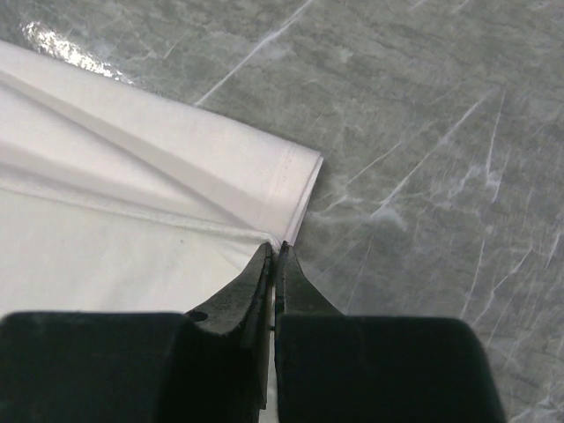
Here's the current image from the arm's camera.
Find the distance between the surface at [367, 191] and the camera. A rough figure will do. 0.21 m
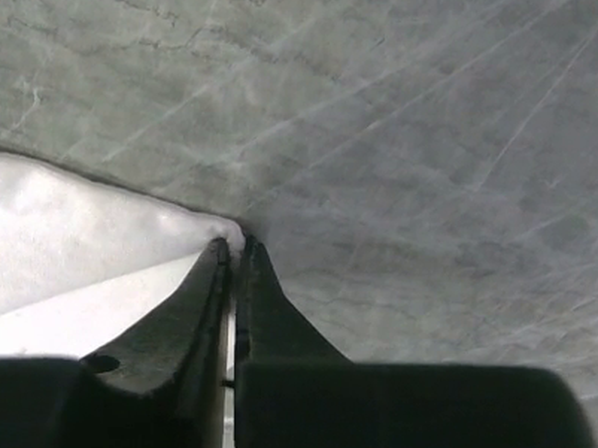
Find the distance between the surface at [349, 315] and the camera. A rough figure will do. 0.17 m
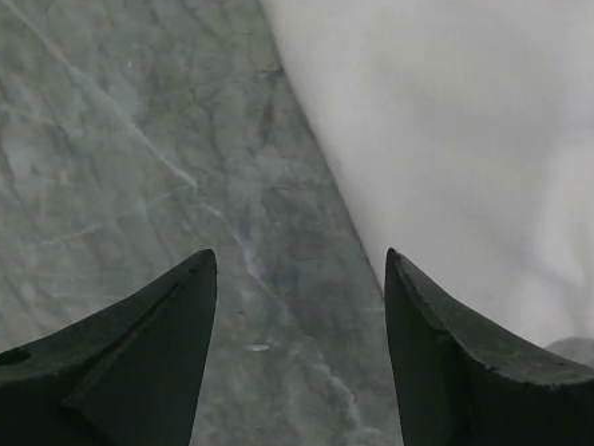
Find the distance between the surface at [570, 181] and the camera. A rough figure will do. 0.20 m
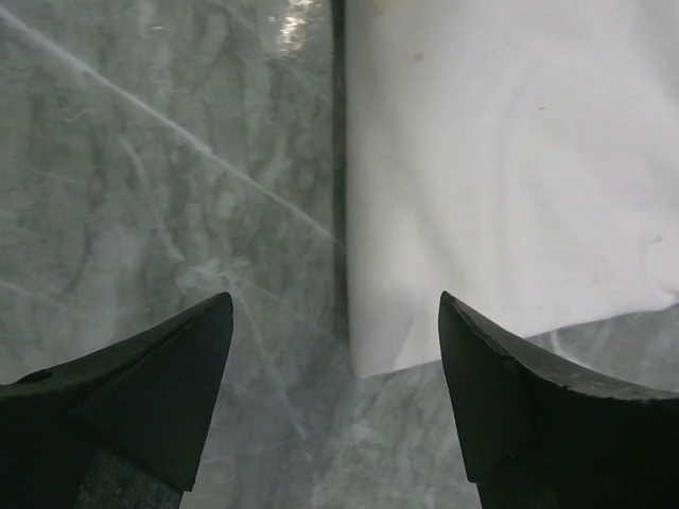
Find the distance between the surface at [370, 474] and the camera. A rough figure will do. 0.22 m
